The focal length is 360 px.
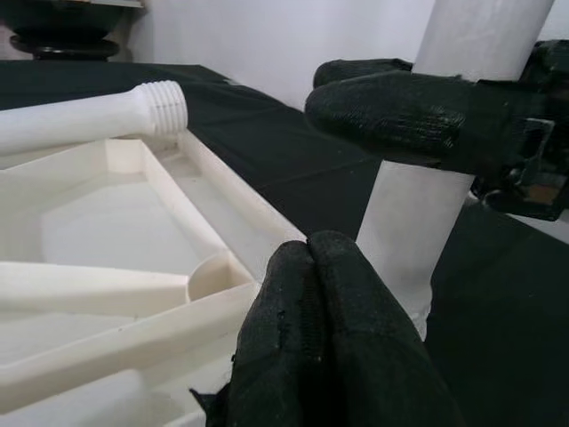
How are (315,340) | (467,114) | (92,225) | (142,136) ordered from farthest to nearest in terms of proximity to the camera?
(142,136) → (92,225) → (467,114) → (315,340)

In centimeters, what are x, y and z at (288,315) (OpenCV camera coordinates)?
(0.0, 1.8, 6.4)

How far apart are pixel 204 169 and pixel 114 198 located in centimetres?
7.8

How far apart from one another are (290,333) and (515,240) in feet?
1.09

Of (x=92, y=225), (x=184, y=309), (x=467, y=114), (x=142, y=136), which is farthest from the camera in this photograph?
(x=142, y=136)

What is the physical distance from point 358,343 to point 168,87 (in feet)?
1.12

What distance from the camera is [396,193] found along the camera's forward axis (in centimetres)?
16.1

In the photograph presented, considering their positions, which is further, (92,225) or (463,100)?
(92,225)

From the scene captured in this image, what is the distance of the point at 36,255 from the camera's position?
0.683ft

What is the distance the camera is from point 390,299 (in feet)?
0.22

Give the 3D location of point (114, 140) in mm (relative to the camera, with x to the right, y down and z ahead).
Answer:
(-151, -63, 312)

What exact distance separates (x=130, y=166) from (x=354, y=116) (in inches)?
10.00

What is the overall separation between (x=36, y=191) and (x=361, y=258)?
10.52 inches

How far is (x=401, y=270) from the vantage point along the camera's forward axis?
0.574 feet

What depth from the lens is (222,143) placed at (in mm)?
454

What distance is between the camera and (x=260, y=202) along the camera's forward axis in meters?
0.25

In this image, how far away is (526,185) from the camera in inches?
4.72

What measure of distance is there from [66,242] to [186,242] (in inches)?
2.83

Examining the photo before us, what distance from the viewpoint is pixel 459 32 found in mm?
116

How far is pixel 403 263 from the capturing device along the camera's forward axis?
17.3 centimetres

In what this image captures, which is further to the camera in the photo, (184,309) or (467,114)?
(184,309)

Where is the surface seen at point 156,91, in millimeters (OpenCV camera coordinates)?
(-124, -114, 338)

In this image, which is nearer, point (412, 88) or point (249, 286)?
point (412, 88)
